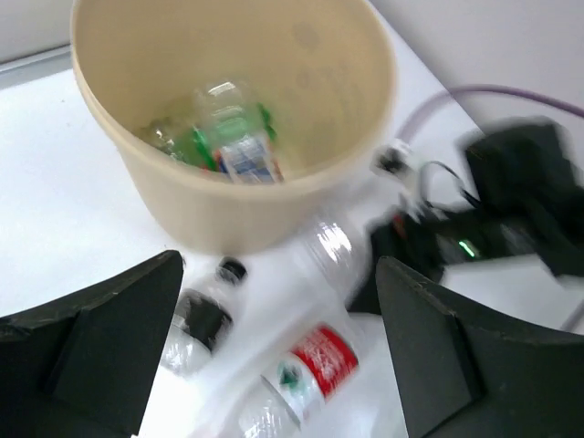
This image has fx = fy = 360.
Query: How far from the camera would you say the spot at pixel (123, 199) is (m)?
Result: Around 0.443 m.
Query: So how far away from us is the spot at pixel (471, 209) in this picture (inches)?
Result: Close to 12.8 in.
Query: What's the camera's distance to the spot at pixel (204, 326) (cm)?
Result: The depth is 36.1 cm.
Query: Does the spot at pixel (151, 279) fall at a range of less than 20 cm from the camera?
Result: yep
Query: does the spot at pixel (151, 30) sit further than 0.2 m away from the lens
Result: yep
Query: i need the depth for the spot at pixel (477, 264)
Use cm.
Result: The depth is 32.6 cm.
